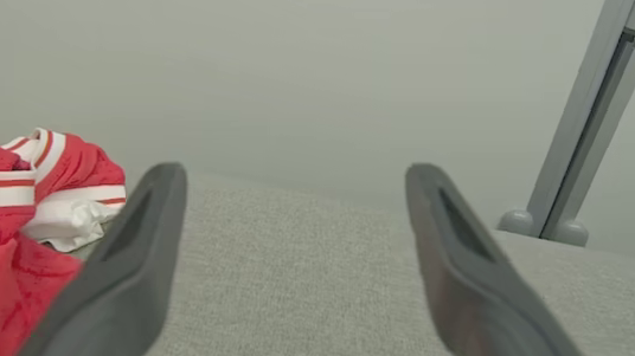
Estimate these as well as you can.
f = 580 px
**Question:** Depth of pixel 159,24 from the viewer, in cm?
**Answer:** 68.2

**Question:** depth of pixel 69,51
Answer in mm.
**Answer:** 714

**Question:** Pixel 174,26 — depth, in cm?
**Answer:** 68.1

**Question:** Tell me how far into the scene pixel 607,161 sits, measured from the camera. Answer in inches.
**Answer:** 27.3

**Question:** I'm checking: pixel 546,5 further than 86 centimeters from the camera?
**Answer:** no

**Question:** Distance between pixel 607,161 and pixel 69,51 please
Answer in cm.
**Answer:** 67.1

